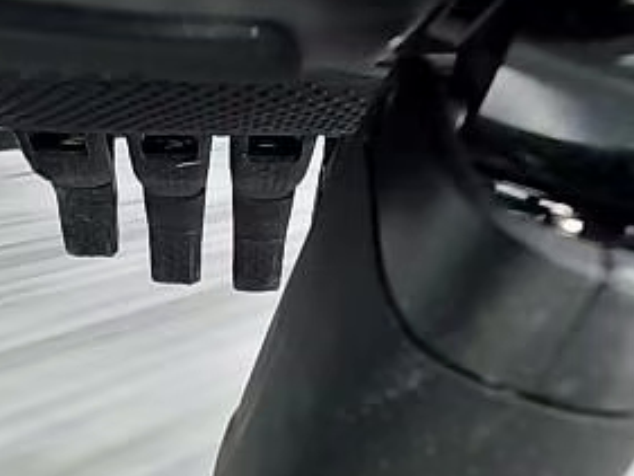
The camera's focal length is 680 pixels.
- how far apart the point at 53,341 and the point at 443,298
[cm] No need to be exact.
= 68
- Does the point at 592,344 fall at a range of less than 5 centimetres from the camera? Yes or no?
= no
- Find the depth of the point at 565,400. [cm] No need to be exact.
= 7
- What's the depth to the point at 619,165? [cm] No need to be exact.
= 6
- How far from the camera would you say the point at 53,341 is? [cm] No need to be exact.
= 67
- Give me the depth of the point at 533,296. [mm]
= 64
